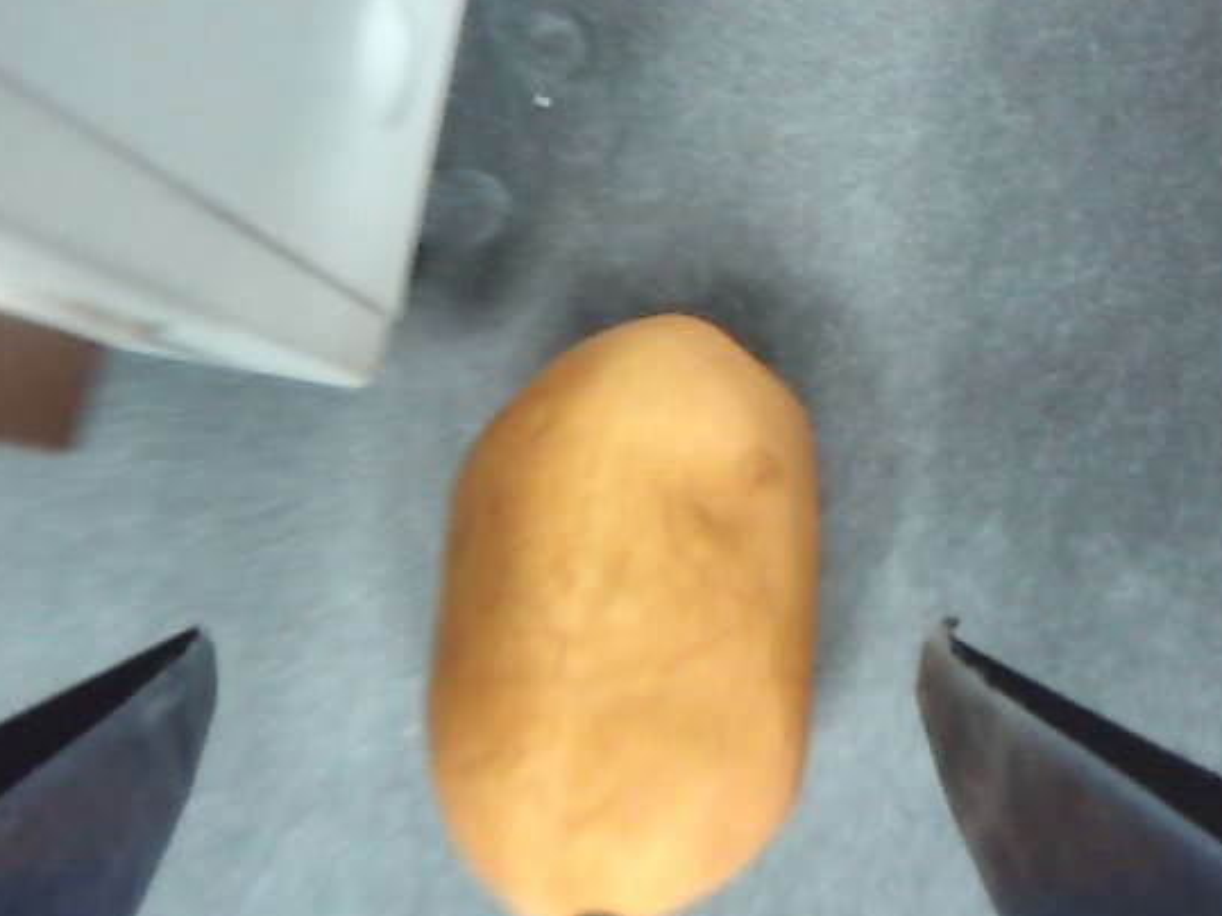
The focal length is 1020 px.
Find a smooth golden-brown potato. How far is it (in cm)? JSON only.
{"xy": [624, 631], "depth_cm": 13.6}
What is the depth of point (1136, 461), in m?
0.182
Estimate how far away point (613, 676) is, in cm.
13.5
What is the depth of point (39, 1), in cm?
8.5
